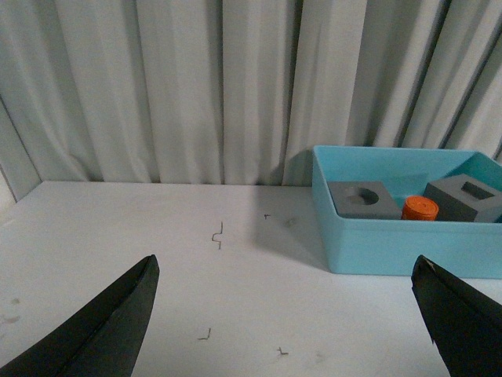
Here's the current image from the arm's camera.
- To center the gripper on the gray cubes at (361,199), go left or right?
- right
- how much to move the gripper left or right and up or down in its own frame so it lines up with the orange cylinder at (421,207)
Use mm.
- 239 millimeters right, 174 millimeters down
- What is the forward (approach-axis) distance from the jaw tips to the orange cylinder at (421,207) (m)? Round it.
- about 0.30 meters
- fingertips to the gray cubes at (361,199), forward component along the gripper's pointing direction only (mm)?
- about 340 millimeters
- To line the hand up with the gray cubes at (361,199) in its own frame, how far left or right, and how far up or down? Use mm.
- 165 millimeters right, 184 millimeters down
